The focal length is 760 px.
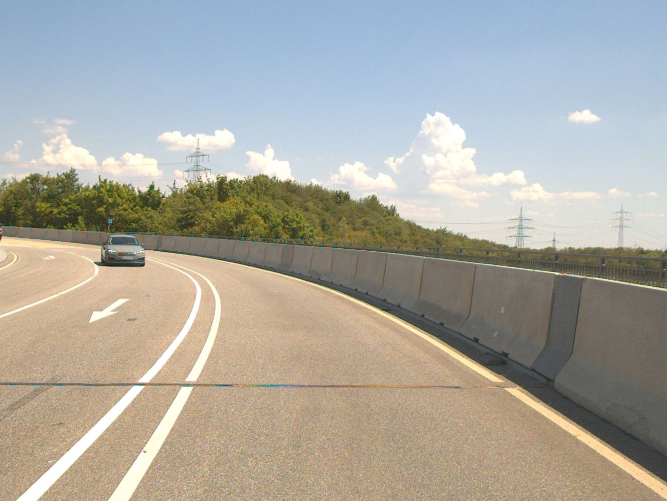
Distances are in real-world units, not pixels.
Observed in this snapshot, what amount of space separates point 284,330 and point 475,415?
247 inches

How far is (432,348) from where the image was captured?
37.2 ft

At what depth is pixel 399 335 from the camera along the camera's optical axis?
42.4ft

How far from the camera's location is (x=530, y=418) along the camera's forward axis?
272 inches

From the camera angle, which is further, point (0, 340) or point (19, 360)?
point (0, 340)

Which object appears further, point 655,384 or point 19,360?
point 19,360

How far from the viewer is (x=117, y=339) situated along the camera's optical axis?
1152cm

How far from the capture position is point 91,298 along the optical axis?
60.4 ft

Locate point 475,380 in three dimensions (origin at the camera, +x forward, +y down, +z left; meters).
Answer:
(8.81, 1.42, -1.63)

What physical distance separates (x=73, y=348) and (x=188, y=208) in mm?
61868

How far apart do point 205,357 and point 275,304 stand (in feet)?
26.3

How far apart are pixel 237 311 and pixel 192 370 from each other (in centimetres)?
694

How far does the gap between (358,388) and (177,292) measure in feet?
45.3

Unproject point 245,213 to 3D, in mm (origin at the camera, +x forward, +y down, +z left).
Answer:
(64618, -3011, 7492)

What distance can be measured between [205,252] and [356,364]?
139 ft

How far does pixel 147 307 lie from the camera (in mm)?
16683

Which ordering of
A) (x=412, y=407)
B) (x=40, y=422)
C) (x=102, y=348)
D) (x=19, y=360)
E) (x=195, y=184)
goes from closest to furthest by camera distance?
(x=40, y=422)
(x=412, y=407)
(x=19, y=360)
(x=102, y=348)
(x=195, y=184)

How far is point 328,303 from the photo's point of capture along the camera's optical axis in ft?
62.1

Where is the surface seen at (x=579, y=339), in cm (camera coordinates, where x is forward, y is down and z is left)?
(840, 92, -268)

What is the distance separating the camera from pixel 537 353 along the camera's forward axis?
9.43 metres

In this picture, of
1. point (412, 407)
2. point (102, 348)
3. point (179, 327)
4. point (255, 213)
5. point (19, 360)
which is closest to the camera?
point (412, 407)

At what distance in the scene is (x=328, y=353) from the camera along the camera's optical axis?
10676 mm

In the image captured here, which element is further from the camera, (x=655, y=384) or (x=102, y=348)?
(x=102, y=348)
